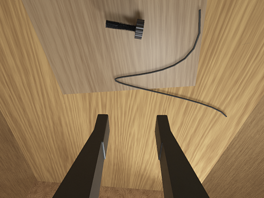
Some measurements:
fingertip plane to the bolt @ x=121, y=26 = 18.1cm.
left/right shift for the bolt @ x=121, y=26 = Left 1.8cm.
